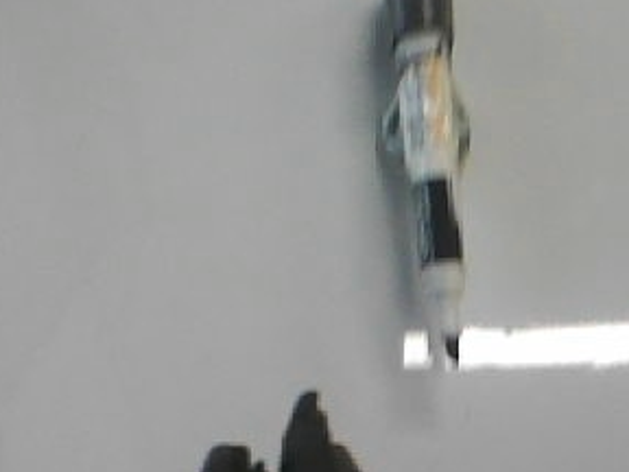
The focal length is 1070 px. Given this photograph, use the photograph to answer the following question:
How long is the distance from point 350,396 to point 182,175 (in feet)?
0.307

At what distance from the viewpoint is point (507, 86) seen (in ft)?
1.210

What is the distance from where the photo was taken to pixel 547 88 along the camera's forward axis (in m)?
0.369

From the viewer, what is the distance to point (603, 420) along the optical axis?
1.154 feet

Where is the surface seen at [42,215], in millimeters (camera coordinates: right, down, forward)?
(-92, -7, 363)

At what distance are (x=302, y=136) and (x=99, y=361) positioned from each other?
0.335 ft

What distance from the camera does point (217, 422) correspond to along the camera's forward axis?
35.2 cm

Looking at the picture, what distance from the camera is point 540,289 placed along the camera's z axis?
0.359 metres

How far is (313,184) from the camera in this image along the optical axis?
364 millimetres

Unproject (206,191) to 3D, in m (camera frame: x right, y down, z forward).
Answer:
(-0.037, -0.015, 0.364)

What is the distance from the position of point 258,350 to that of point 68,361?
0.208 feet

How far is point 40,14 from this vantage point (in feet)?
1.225

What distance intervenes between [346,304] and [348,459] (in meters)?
0.247

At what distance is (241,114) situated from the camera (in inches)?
14.49

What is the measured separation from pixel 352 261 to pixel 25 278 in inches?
4.35

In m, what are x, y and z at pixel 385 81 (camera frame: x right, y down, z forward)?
(0.024, -0.052, 0.369)

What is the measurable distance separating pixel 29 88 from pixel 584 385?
8.32 inches

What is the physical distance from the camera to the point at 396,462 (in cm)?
35.0
